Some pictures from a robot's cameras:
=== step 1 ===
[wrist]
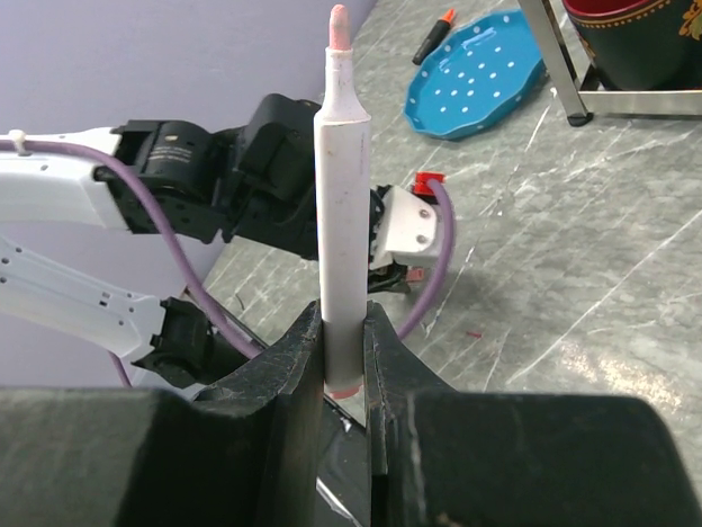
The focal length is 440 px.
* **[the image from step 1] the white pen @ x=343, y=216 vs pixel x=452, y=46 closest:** the white pen @ x=343, y=216
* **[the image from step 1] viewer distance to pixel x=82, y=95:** 667 millimetres
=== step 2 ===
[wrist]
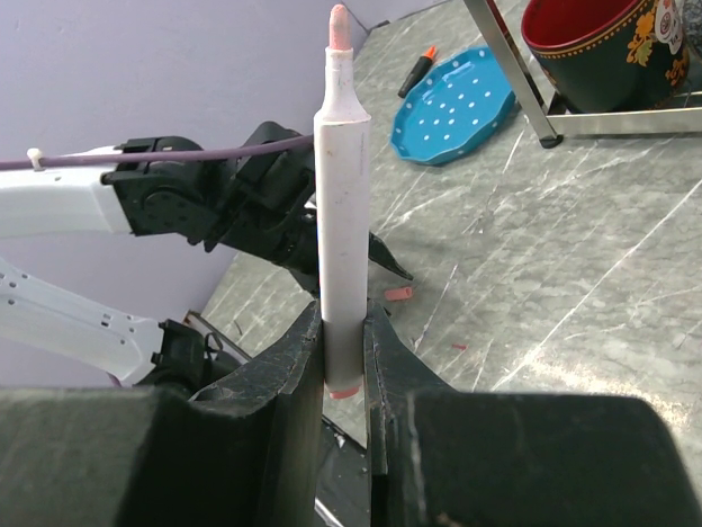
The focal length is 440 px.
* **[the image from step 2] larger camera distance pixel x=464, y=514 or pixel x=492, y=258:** pixel x=492, y=258
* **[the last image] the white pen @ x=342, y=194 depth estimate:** 104 millimetres
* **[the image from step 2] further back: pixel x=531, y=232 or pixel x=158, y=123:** pixel x=158, y=123
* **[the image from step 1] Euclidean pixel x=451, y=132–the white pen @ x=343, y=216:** 455 millimetres
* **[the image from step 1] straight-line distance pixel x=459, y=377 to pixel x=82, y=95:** 674 millimetres
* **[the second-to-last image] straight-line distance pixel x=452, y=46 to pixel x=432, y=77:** 49 millimetres
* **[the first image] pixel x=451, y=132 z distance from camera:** 521 millimetres
